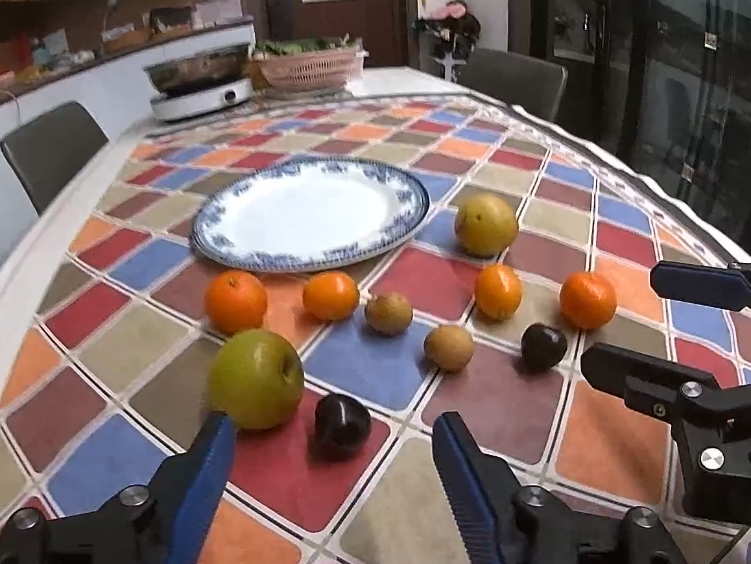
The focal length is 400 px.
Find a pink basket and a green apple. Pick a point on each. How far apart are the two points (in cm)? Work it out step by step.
Pink basket: at (307, 71), depth ~ 73.1 cm
Green apple: at (257, 381), depth ~ 17.4 cm
Gap across the image ~ 55.1 cm
Depth gap = 73.1 - 17.4 = 55.7 cm
Total distance = sqrt(gap across the image**2 + depth gap**2) = sqrt(55.1**2 + 55.7**2) = 78.3 cm
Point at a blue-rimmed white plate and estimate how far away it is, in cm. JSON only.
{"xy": [303, 214], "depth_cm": 35.8}
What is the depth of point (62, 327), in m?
0.27
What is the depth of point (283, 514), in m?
0.16
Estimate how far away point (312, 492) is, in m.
0.17
